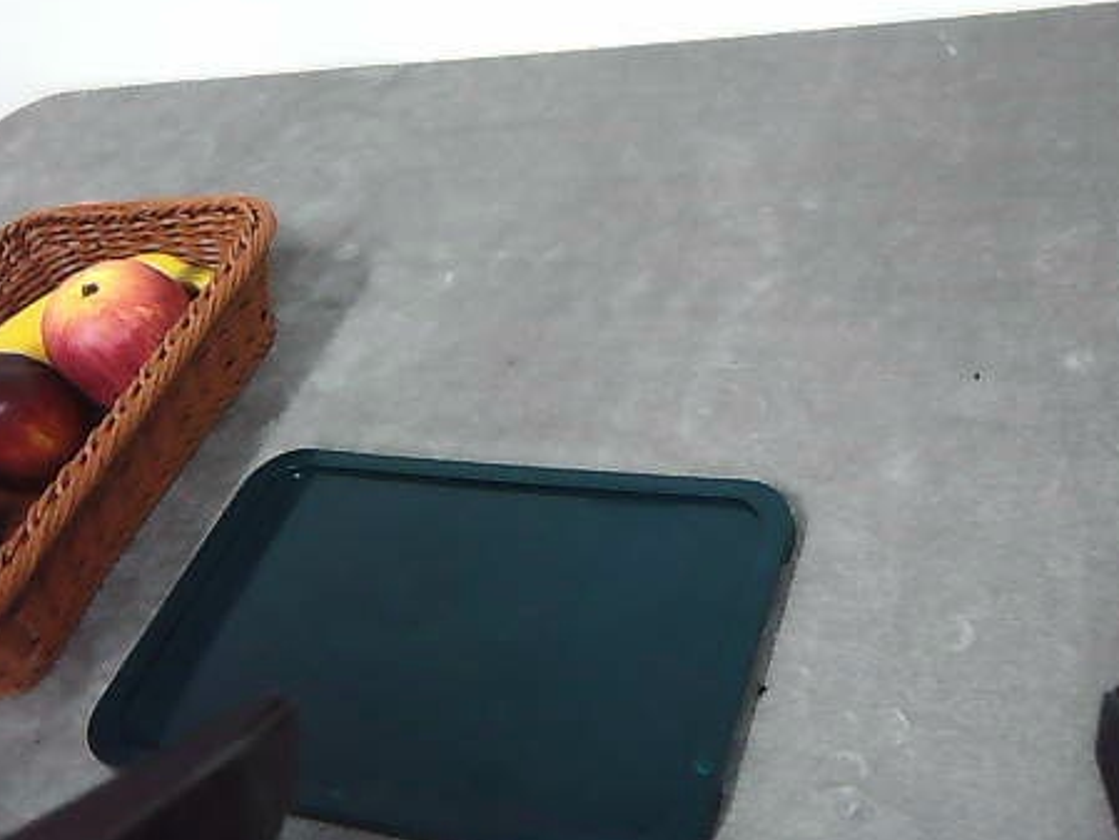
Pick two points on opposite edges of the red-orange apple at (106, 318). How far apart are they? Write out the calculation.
Real size ≈ 6.5 cm
Edge pixels: (62, 376), (147, 265)
Size in pixels = √((147 − 62)² + (376 − 265)²) = 140 px
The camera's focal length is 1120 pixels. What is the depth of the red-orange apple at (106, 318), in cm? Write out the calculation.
Depth = focal length × real size ÷ size in pixels = 1120 × 6.5 ÷ 140 = 52.0 cm
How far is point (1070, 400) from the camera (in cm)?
45.2
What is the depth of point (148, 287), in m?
0.530
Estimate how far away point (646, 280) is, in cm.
56.7
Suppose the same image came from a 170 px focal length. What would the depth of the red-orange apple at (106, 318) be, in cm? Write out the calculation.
Depth = focal length × real size ÷ size in pixels = 170 × 6.5 ÷ 140 = 7.9 cm
